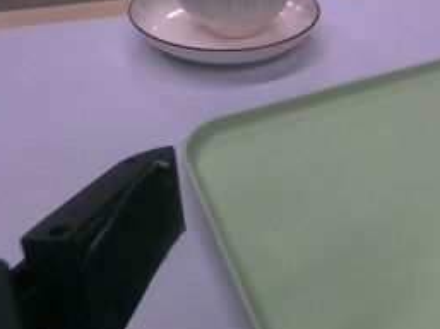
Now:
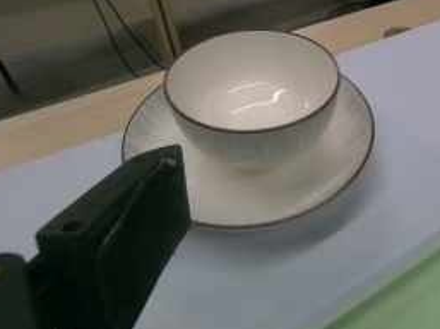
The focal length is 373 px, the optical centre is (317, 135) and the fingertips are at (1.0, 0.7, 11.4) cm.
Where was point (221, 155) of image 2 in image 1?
[201, 7]
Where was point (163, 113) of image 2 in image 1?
[162, 1]
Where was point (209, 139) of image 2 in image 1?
out of view
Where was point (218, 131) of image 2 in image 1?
out of view
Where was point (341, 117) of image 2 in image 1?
[293, 4]
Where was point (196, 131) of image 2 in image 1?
out of view
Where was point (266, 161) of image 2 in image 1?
[233, 18]
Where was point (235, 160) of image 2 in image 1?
[211, 14]
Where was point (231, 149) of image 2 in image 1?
out of view
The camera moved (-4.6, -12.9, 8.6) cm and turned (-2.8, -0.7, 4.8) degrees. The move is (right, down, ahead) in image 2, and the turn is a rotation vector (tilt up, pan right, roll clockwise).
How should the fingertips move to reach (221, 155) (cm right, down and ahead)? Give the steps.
Match in image 1: (201, 7)
Lens distortion: small
Without the rotation = (201, 7) rotated by (2.8, 0.7, -4.8) degrees = (193, -3)
Disparity in y = -3 − 155 = -158 px
Pixels from centre = -3 − 135 = -138 px
Depth = (focal length × move down − pixels from centre × move ahead) / disparity = (373 × (-12.9) − (-138) × 8.6) / (-158) = (-4811.7 − (-1186.8)) / (-158) = -3624.9 / (-158) = 22.9 cm
Right of the camera = (x − centre x) × depth / focal length = (221 − 317) × 22.9 / 373 = -5.9 cm
Down from the camera = (y − centre y) × depth / focal length = (155 − 135) × 22.9 / 373 = 1.2 cm
From the fingertips = (right, down, depth) − fingertips = (-5.9, 1.2, 22.9) − (1.0, 0.7, 11.4) = (-6.9, 0.5, 11.5) cm
Between the fingers? no
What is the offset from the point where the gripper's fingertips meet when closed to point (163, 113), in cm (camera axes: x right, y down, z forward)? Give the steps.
Match in image 1: (162, 1)
Lens distortion: small
Without the rotation = (162, 1) rotated by (2.8, 0.7, -4.8) degrees = (153, -6)
Disparity in y = -6 − 113 = -119 px
Pixels from centre = -6 − 135 = -141 px
Depth = (focal length × move down − pixels from centre × move ahead) / disparity = (373 × (-12.9) − (-141) × 8.6) / (-119) = (-4811.7 − (-1212.6)) / (-119) = -3599.1 / (-119) = 30.2 cm
Right of the camera = (x − centre x) × depth / focal length = (163 − 317) × 30.2 / 373 = -12.5 cm
Down from the camera = (y − centre y) × depth / focal length = (113 − 135) × 30.2 / 373 = -1.8 cm
From the fingertips = (right, down, depth) − fingertips = (-12.5, -1.8, 30.2) − (1.0, 0.7, 11.4) = (-13.5, -2.5, 18.8) cm
Between the fingers? no
